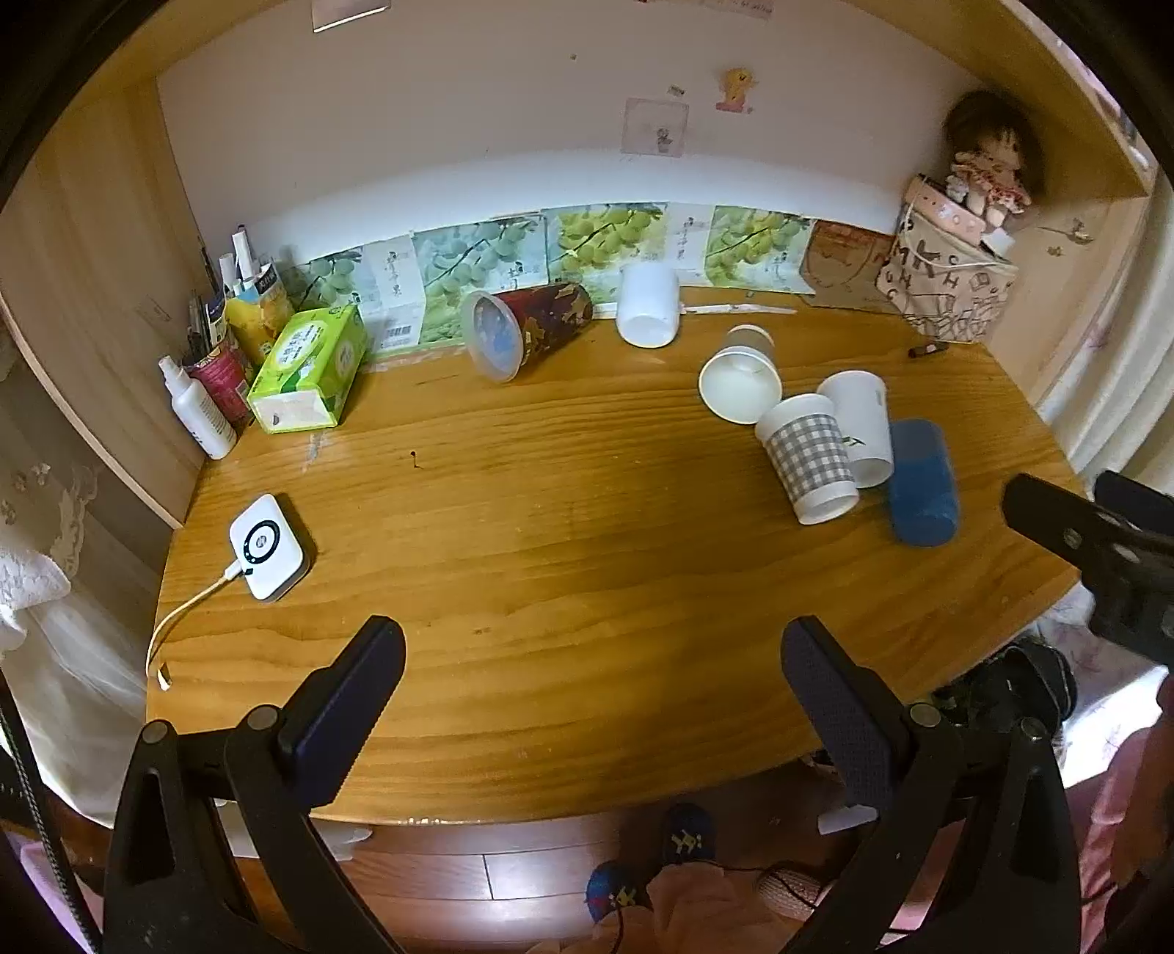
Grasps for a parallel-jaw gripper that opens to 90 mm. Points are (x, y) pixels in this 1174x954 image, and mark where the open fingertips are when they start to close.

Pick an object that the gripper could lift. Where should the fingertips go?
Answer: [[608, 302], [688, 311]]

